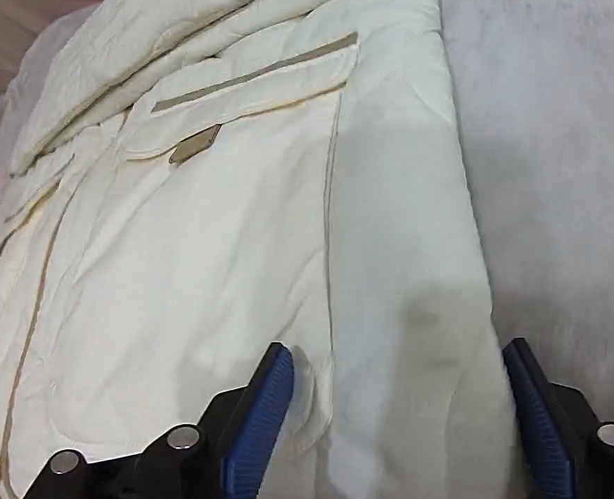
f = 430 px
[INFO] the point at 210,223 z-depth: 18.0 centimeters
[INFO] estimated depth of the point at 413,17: 17.7 centimeters
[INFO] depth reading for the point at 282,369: 11.3 centimeters
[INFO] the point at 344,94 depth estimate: 17.1 centimeters
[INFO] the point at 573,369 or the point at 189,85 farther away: the point at 189,85
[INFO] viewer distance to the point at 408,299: 11.3 centimeters
